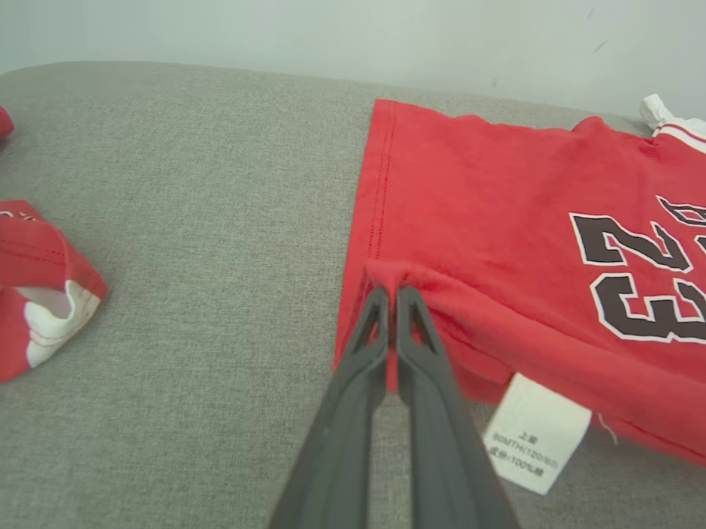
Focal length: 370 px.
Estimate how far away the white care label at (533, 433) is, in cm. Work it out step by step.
True size ≈ 3.0 cm
Endpoints: (508, 480), (555, 393)
Size in the image = √((555 - 508)² + (480 - 393)²) = 99 px
Distance = focal length × true size / size in the image = 370 × 3.0 / 99 = 11.2 cm
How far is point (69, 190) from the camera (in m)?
0.209
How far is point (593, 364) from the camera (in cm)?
10.9
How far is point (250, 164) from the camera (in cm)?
23.4
